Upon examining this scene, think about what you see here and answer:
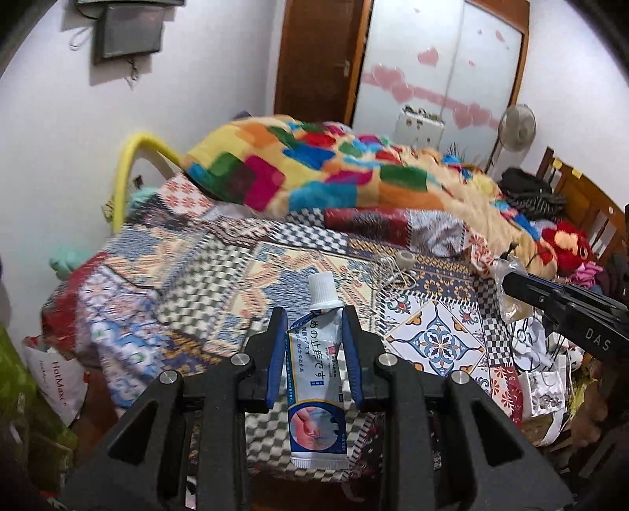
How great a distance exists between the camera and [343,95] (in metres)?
2.236

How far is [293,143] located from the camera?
30.93 inches

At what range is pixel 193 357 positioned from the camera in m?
0.281

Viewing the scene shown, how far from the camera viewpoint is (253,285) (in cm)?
38.9

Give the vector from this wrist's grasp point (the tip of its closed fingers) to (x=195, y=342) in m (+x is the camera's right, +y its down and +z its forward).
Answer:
(-0.169, 0.091, 0.167)

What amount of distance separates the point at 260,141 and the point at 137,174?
2.752 ft

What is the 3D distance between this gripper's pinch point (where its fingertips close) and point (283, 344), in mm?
38

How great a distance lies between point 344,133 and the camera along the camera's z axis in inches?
38.81

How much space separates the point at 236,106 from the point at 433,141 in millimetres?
1698

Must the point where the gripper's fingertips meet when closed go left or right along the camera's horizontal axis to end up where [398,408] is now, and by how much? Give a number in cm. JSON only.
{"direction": "right", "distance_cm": 2.4}

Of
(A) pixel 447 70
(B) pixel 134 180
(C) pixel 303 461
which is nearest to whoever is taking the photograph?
(C) pixel 303 461

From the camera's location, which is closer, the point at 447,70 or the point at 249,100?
the point at 447,70

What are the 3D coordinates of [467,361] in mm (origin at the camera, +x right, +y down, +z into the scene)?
(248, 176, 308)

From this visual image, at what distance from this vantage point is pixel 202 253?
0.411 m

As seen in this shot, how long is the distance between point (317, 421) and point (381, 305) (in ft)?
1.041

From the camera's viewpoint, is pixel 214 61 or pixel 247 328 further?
pixel 214 61

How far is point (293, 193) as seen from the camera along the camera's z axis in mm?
616

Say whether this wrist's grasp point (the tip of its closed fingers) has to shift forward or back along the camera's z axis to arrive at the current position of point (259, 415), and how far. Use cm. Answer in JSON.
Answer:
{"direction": "forward", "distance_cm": 12.9}

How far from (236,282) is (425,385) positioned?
366mm

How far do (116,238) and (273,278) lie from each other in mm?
351

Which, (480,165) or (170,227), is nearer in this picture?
(170,227)

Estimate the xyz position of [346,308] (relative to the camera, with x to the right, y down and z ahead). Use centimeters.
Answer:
(1.5, 2.6, 11.3)

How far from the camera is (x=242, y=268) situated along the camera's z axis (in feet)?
1.362

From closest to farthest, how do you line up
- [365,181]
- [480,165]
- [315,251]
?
1. [315,251]
2. [365,181]
3. [480,165]

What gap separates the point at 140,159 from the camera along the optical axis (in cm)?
97.9

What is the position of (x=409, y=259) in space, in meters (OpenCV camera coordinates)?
(0.178, 0.011, 0.430)

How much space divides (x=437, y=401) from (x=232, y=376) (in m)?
0.067
